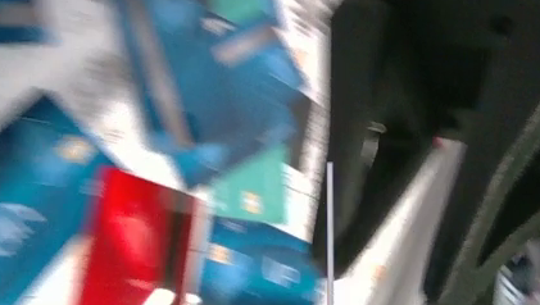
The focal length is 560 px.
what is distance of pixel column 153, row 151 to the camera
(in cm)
27.1 cm from the camera.

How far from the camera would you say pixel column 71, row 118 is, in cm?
24.7 cm.

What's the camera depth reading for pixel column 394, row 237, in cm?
It's about 38.9 cm away.

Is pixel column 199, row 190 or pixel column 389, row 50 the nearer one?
Should be pixel column 389, row 50.

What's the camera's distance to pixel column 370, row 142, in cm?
I'd say 15.3 cm.

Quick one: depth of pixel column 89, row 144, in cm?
It's about 25.0 cm away.

